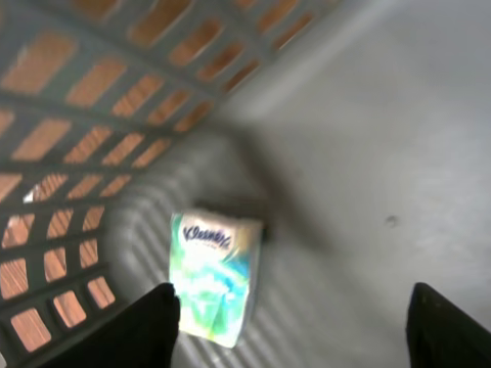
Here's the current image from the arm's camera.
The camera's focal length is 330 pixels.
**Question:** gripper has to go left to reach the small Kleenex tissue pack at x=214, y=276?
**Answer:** Yes

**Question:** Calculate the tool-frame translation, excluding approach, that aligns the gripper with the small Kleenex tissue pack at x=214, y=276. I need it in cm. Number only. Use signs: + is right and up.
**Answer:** -3.8, -6.1

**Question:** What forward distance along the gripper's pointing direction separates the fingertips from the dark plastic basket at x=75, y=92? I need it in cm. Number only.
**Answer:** 5.7

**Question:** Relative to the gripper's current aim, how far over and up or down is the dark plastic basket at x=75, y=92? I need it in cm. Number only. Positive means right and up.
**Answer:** -7.8, 4.9

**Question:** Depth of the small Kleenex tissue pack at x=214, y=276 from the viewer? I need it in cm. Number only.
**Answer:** 19.3

